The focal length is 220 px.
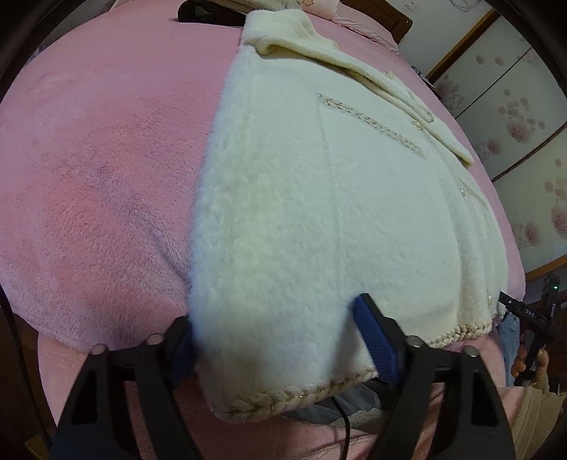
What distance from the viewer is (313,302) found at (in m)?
0.096

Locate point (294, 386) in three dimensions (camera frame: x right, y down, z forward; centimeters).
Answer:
(0.5, 6.6, 8.2)

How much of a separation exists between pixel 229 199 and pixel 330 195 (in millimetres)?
56

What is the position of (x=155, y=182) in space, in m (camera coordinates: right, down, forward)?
(-0.071, -0.031, 0.105)

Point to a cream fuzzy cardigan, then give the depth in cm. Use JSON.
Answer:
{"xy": [319, 212], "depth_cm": 11.2}

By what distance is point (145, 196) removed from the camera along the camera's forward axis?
0.327 feet

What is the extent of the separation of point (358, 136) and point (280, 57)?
15.3cm

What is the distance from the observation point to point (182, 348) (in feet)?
0.223

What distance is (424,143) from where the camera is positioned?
0.746 feet

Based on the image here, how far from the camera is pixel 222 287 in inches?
3.30

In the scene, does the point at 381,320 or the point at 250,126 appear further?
the point at 250,126

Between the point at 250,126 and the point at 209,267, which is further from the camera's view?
the point at 250,126

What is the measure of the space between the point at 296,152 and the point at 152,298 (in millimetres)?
111

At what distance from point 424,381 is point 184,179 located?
0.468 ft

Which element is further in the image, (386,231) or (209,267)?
(386,231)

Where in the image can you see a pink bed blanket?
[99, 159]

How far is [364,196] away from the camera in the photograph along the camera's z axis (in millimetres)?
132

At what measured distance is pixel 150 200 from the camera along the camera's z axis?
0.330 ft

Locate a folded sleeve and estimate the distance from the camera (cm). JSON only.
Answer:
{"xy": [354, 67], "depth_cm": 23.3}

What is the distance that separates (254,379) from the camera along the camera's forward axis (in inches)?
3.05
